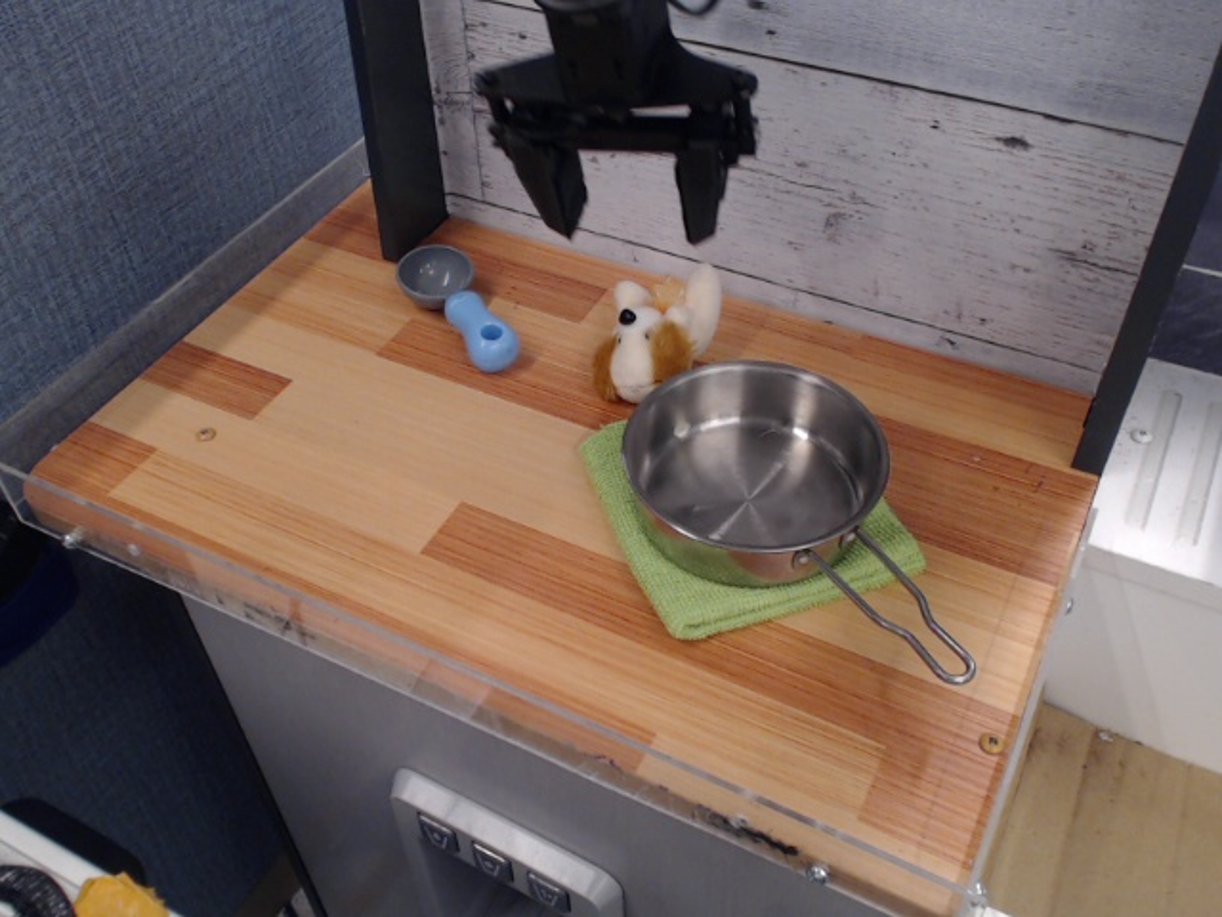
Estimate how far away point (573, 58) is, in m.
0.388
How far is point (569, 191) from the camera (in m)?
0.456
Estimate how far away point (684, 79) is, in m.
0.401
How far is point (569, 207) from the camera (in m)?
0.458
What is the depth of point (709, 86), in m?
0.397
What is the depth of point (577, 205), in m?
0.467
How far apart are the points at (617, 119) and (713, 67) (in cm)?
4.1
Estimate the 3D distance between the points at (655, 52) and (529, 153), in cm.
5.8
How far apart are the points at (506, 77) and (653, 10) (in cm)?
5.8
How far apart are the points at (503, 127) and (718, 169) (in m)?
0.083
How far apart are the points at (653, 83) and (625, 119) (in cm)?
2.3
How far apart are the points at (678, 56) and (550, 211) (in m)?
0.077
